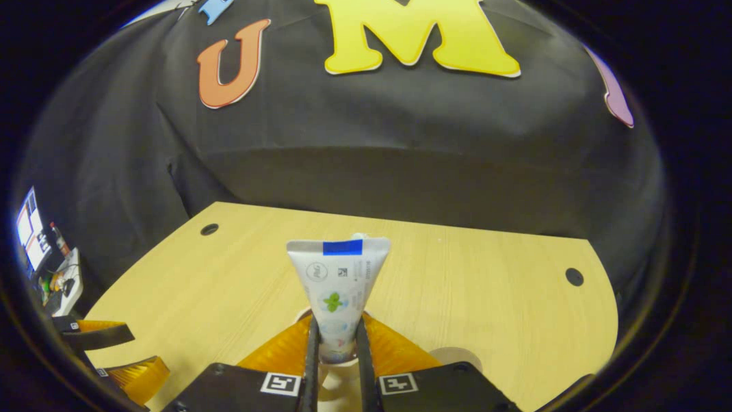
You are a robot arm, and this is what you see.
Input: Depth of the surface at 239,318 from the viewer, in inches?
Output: 9.2 in
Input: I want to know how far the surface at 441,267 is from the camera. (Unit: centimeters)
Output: 33.9 cm
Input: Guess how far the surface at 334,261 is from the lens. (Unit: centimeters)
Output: 9.1 cm
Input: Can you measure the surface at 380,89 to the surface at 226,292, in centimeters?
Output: 47.2 cm
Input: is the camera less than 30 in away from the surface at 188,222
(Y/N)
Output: Y
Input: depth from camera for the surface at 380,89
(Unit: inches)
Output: 13.6 in
